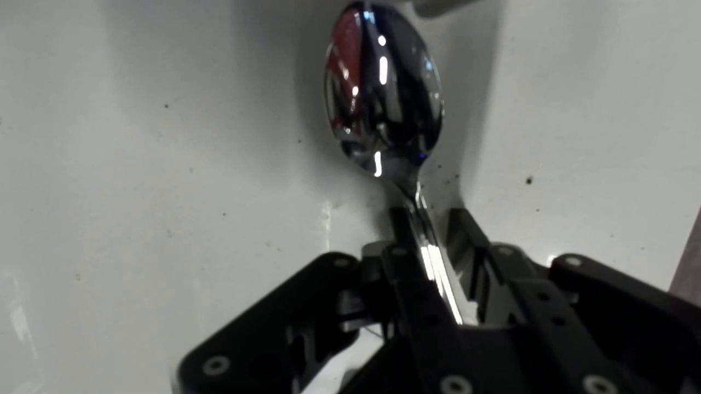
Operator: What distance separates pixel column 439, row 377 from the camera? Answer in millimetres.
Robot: about 71 mm
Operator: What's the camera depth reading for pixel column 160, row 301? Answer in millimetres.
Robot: about 201 mm
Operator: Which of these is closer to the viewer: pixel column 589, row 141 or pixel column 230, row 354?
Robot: pixel column 230, row 354
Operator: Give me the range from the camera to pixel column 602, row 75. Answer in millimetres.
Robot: about 155 mm
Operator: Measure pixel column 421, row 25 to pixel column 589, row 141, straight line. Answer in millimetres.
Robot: about 83 mm
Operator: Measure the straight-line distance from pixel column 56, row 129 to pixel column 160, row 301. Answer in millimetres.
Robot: about 92 mm
